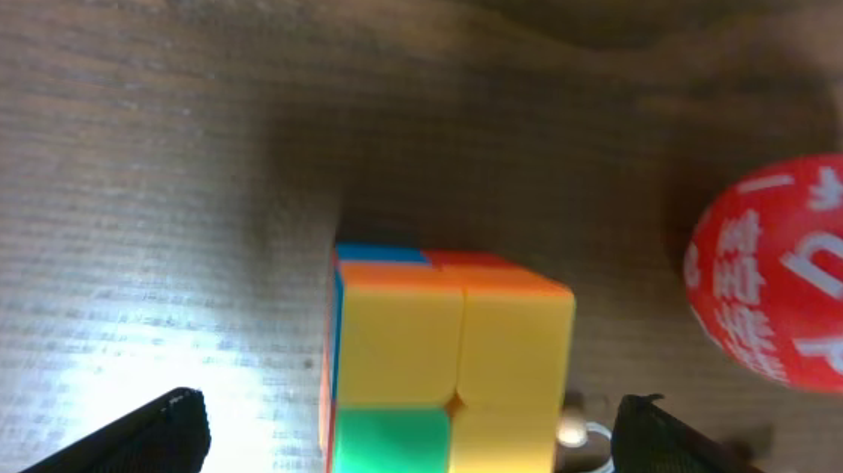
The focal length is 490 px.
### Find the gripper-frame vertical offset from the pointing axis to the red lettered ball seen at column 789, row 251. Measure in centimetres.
Up 2.4 cm.

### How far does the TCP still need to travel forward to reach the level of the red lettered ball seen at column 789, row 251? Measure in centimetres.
3.1 cm.

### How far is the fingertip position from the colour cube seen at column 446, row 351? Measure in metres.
0.018 m.

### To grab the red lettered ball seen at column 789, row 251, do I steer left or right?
Right.

